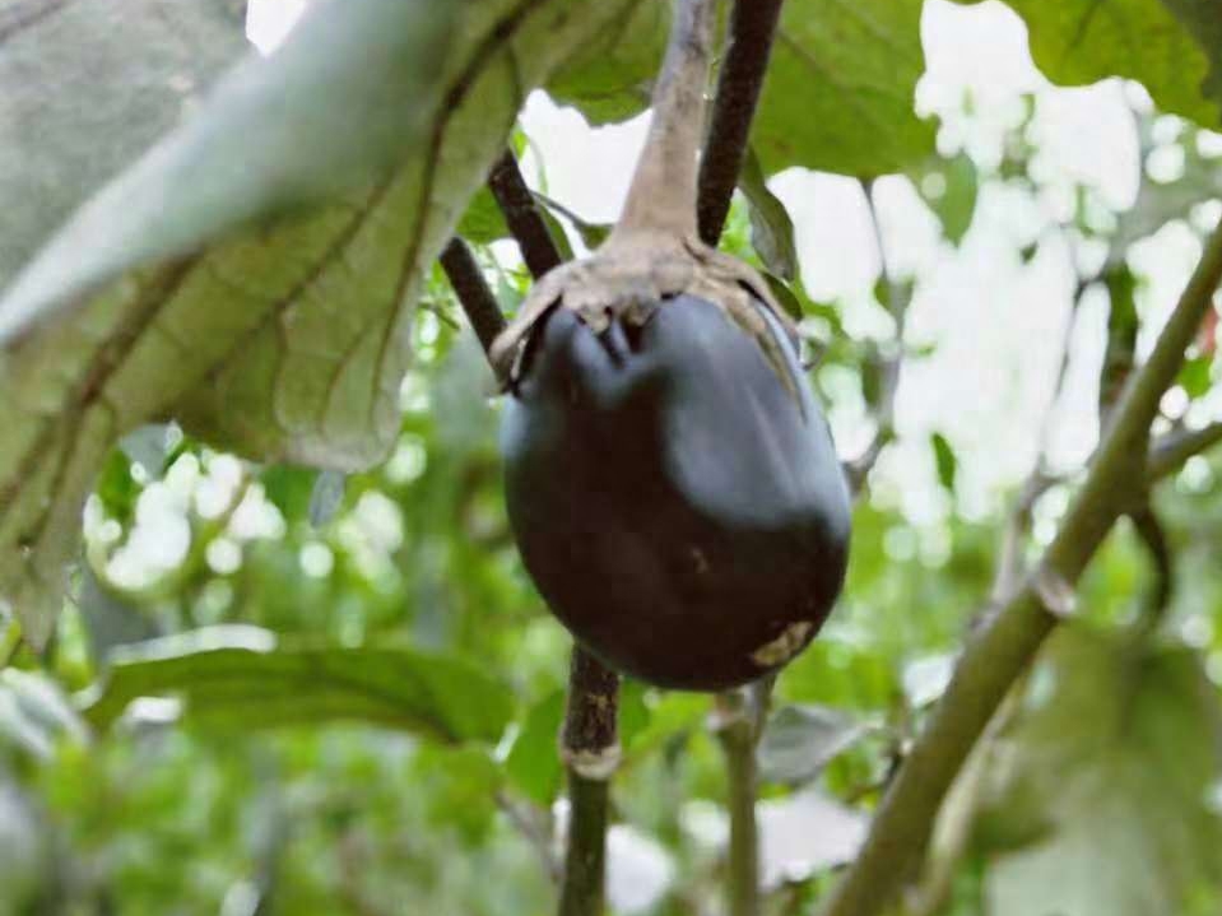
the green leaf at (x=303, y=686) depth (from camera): 1111 millimetres
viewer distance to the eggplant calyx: 720 millimetres
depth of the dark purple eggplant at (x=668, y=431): 701 millimetres
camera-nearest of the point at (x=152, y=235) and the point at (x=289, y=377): The point at (x=152, y=235)
